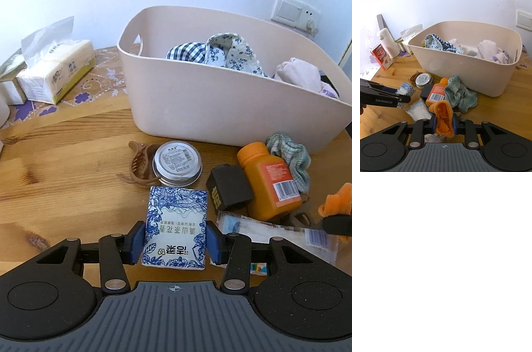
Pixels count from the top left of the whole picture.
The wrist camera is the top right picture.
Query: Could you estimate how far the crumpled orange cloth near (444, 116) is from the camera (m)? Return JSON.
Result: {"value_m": 0.125}
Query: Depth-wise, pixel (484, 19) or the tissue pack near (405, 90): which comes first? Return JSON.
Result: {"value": "tissue pack near (405, 90)"}
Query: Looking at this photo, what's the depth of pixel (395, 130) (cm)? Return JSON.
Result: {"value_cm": 7.4}
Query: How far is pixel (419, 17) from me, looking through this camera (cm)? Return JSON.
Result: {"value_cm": 45.1}
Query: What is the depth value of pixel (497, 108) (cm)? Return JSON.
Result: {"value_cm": 20.9}
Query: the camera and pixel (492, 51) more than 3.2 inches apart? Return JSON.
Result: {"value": true}
